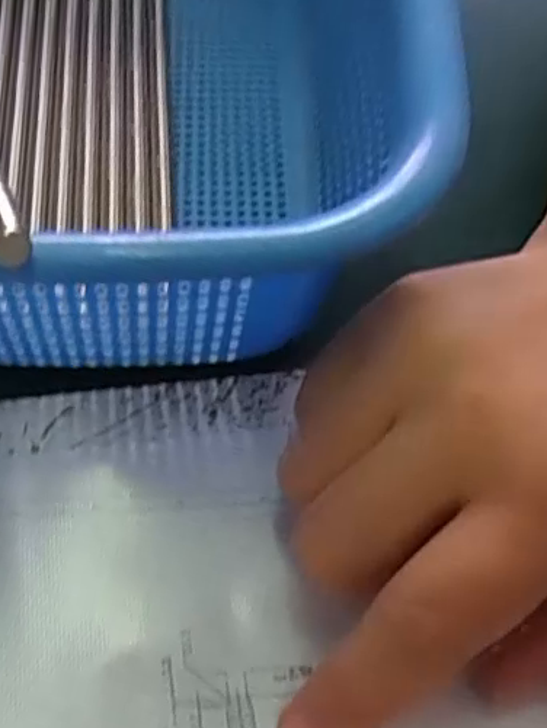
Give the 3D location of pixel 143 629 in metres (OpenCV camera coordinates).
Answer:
(-0.030, 0.063, 0.184)

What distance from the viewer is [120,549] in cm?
19.3

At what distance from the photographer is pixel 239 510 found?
8.05 inches

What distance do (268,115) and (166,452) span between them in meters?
0.137

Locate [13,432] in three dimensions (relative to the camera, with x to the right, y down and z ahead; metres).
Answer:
(-0.071, 0.019, 0.214)

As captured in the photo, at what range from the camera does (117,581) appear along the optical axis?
18.9 centimetres

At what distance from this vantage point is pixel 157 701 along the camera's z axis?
177mm

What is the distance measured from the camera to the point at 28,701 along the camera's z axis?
171mm

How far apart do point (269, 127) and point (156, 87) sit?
0.134 feet

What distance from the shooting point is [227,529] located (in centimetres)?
20.1

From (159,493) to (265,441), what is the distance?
34 mm

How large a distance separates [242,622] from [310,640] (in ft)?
0.053

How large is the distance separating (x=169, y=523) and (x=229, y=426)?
0.117ft

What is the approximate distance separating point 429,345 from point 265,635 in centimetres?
7.6

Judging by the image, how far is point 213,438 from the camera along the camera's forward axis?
0.220m

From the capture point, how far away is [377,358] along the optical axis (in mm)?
187

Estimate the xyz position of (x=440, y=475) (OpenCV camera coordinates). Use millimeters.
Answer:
(32, 23, 170)

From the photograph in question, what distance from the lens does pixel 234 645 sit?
18.6cm
